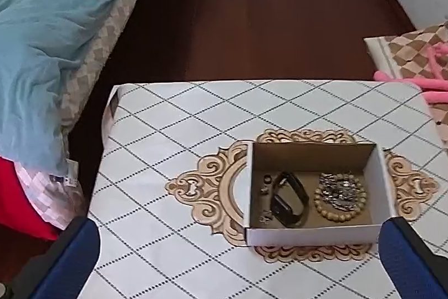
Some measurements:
> What's the actual width across the box at x=266, y=159 in centimetres?
Roughly 13.7 centimetres
> Give the depth of the box at x=266, y=159 relative to the camera. Report lengths in centimetres.
Roughly 47.1 centimetres
